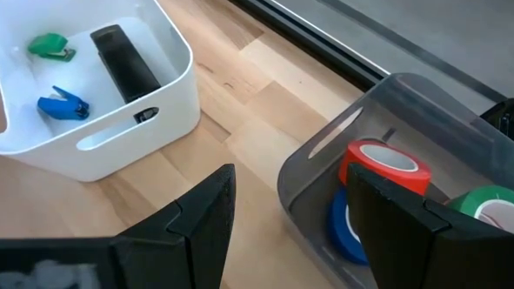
remaining fingertip advance to the small blue staple remover @ column 67, row 107? Measure in mm.

145 mm.

How much distance separates the camera from the white bin @ column 84, row 149? Measure in mm.

197 mm.

What's the horizontal offset of the tape @ column 382, row 158 from the tool tip in this view? Measure in mm.

Right: 72 mm.

does the tool need to go right to center on the white bin @ column 84, row 149
(yes/no)

No.

Compute the distance along the gripper's forward axis from the finger tips to the tape @ column 382, row 158. Measure in mm.

91 mm.

